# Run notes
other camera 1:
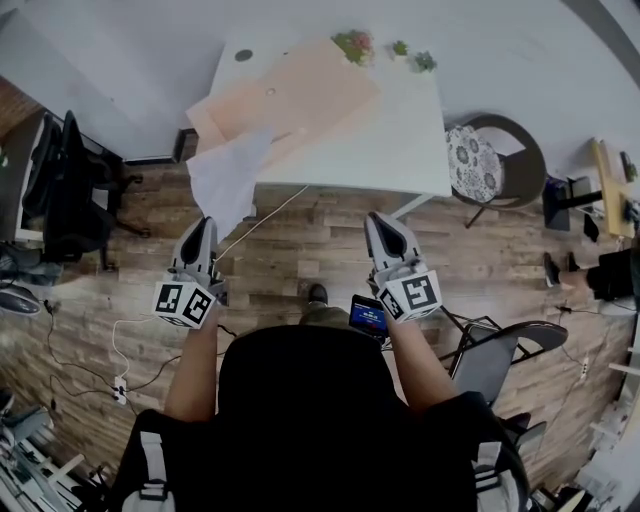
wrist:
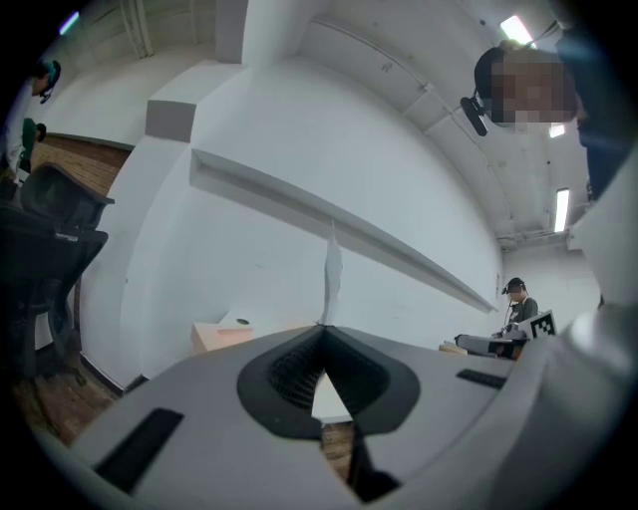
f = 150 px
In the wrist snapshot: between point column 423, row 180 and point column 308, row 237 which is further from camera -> Point column 423, row 180.
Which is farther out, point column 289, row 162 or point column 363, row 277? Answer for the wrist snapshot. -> Point column 363, row 277.
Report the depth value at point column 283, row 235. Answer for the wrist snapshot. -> 84.6 cm.
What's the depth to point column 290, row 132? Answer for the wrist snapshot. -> 73.9 cm.
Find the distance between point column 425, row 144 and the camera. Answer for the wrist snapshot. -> 129.3 cm.
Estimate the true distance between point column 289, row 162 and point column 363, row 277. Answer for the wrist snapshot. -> 84.5 cm.
